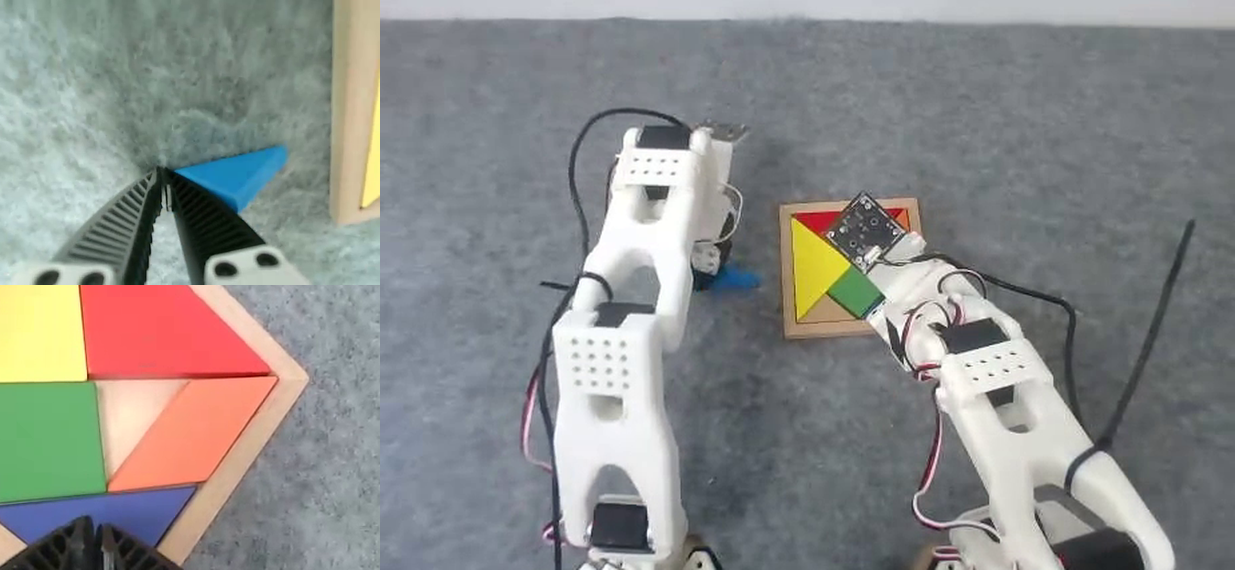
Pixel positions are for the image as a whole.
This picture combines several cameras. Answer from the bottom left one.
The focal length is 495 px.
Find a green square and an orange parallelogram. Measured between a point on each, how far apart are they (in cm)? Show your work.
Green square: pixel (40, 439), depth ~ 15.1 cm
Orange parallelogram: pixel (194, 427), depth ~ 16.9 cm
Difference across the image ~ 5.0 cm
Depth difference = 16.9 - 15.1 = 1.8 cm
Distance = sqrt(difference across the image**2 + depth difference**2) = sqrt(5.0**2 + 1.8**2) = 5.3 cm
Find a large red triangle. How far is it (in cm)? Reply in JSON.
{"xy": [145, 314], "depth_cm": 16.8}
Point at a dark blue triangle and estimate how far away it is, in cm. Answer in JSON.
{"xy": [102, 511], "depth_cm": 15.6}
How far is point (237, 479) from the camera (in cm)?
17.3
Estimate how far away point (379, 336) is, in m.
0.21
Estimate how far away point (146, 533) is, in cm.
16.0
